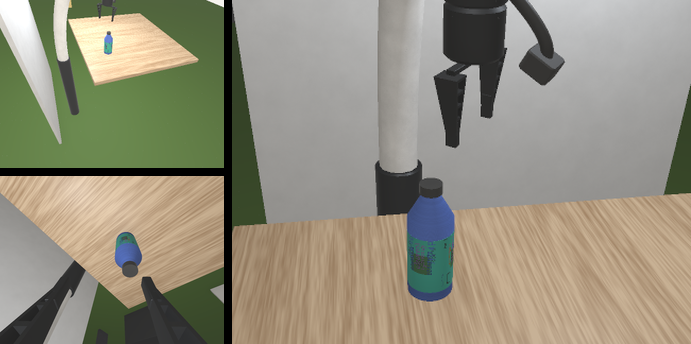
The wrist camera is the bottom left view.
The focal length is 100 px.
- the surface at [18, 282] z-depth (inches): 19.0
- measured depth of the surface at [14, 279] (inches): 18.8
- camera range to the bottle at [127, 254] (inches): 8.2
- closer to viewer the surface at [83, 296] vs the surface at [191, 215]: surface at [191, 215]
